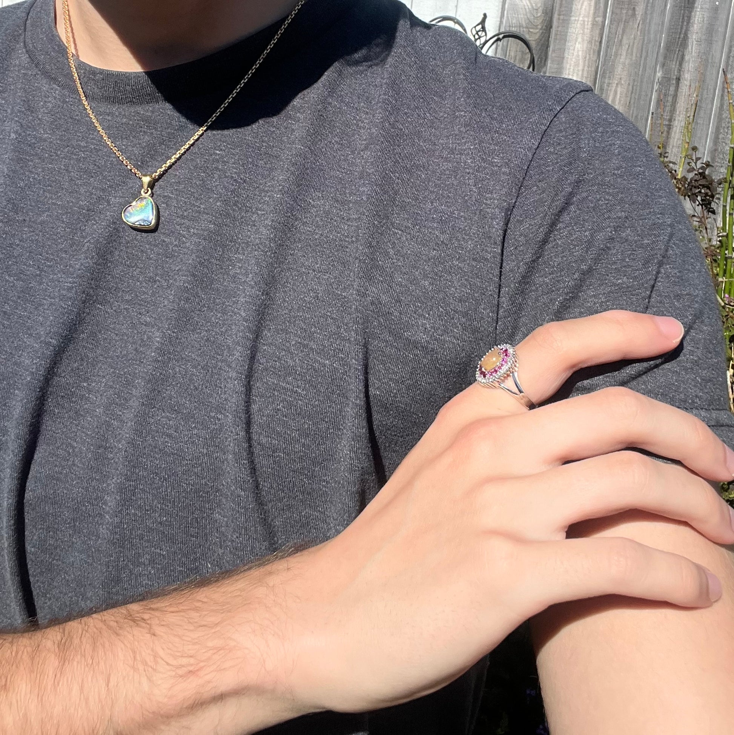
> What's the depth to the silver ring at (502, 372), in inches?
I'd say 13.8 inches.
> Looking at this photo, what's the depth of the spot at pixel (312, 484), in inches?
It's 15.4 inches away.
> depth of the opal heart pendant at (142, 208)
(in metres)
Looks like 0.417 metres.
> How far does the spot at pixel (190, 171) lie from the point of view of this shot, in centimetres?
Somewhere near 42.0 centimetres.
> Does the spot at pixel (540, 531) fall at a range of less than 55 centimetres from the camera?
Yes.
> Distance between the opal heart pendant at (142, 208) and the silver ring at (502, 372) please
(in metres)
Looks like 0.158 metres.
